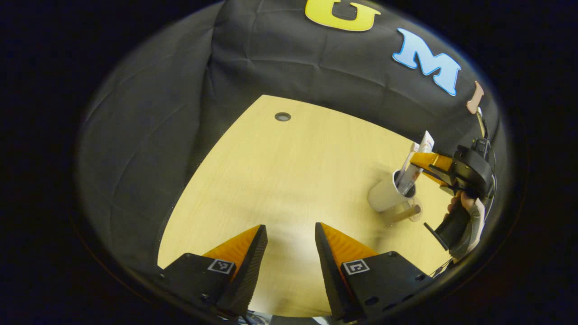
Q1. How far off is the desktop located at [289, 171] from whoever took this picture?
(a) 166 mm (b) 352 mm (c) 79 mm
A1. b

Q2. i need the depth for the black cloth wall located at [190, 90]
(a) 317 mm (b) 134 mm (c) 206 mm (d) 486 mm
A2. d

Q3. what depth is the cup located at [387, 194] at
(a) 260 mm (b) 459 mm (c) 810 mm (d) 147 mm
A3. a

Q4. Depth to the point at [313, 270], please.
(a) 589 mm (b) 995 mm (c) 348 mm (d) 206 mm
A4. d

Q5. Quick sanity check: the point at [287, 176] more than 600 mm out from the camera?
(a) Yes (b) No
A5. b

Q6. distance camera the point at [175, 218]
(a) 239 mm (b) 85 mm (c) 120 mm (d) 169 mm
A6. a

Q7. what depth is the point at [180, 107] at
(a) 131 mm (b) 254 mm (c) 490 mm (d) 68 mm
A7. c

